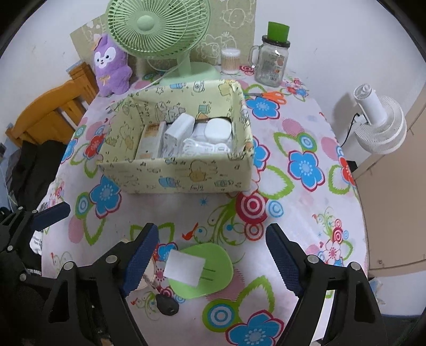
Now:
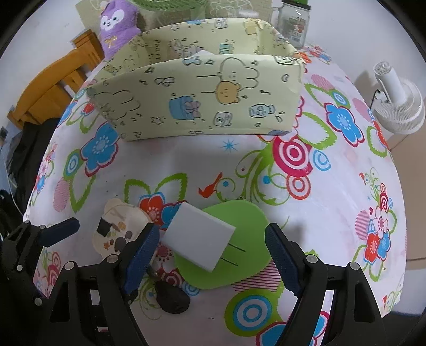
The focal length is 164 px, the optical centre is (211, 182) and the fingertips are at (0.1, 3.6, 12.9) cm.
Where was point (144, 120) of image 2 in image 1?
[141, 185]
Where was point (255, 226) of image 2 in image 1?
[220, 259]
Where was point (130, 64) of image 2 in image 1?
[125, 130]
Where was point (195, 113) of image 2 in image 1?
[177, 185]
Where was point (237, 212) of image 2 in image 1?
[207, 250]
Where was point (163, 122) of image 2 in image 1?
[155, 187]
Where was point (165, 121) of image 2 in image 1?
[157, 187]
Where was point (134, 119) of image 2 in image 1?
[134, 185]
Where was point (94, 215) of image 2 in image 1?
[107, 248]
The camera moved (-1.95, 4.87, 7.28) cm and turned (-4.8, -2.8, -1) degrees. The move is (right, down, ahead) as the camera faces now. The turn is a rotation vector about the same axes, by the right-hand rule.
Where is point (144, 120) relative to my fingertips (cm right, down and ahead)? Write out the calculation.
Match in image 1: (141, 185)
Lens distortion: too large to triangulate
Estimated depth ≈ 15.0 cm
Right of the camera ≈ -6.9 cm
Down from the camera ≈ -6.4 cm
From the fingertips = (right, down, depth) − fingertips = (-6.9, -6.4, 15.0) − (0.1, 3.6, 12.9) = (-7.0, -10.0, 2.1) cm
Is that point where the fingertips would close? no
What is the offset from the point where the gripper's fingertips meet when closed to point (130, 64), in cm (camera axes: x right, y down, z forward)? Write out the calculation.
Match in image 1: (125, 130)
Lens distortion: too large to triangulate
Estimated depth ≈ 15.3 cm
Right of the camera ≈ -10.6 cm
Down from the camera ≈ -15.3 cm
From the fingertips = (right, down, depth) − fingertips = (-10.6, -15.3, 15.3) − (0.1, 3.6, 12.9) = (-10.7, -18.9, 2.4) cm
Is that point where the fingertips would close? no
